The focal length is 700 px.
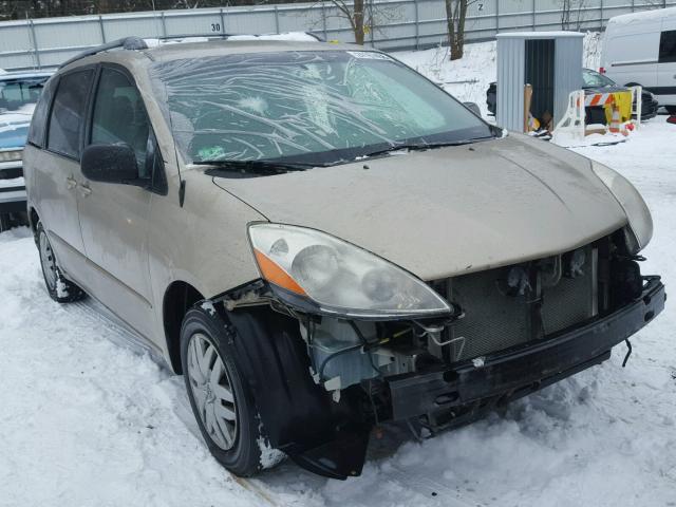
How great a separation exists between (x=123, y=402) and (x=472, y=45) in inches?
1103

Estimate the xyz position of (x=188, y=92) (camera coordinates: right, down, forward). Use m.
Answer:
(-0.72, -0.78, 3.36)

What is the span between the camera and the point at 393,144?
3.30 metres

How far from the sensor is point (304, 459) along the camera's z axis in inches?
104

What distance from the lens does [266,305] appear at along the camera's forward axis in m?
2.66

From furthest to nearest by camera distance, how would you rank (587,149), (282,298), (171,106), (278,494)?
(587,149)
(171,106)
(278,494)
(282,298)

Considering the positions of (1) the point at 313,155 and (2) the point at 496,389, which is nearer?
(2) the point at 496,389

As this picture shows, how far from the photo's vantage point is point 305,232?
246 cm

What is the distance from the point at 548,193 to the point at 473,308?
635mm

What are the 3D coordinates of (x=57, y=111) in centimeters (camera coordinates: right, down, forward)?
(-189, -96, 470)

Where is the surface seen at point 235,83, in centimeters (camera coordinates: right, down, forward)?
(-51, -84, 346)

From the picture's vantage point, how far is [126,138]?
353 centimetres

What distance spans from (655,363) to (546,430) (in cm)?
99

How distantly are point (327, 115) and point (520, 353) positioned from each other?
5.03ft

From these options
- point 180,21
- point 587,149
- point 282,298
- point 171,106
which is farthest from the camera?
point 180,21

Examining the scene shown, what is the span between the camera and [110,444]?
10.5ft

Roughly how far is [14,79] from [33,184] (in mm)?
5402

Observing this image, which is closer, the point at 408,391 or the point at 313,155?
the point at 408,391

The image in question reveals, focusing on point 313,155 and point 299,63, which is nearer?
point 313,155

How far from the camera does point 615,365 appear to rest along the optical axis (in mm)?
3660

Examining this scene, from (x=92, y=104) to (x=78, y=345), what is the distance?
151cm

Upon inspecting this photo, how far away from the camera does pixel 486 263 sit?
241 cm

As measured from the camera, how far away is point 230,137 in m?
3.18
